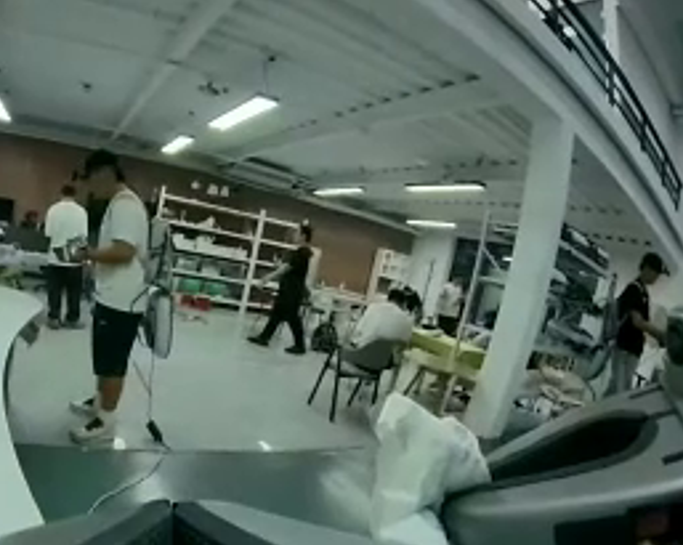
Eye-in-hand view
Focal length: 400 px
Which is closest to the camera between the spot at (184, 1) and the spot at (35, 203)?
Closer: the spot at (184, 1)

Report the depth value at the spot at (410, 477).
About 15 cm.

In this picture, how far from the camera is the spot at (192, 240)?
It's about 451 cm away.

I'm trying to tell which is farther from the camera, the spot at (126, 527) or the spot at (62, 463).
The farther one is the spot at (62, 463).

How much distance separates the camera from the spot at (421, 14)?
Estimated at 211 cm.

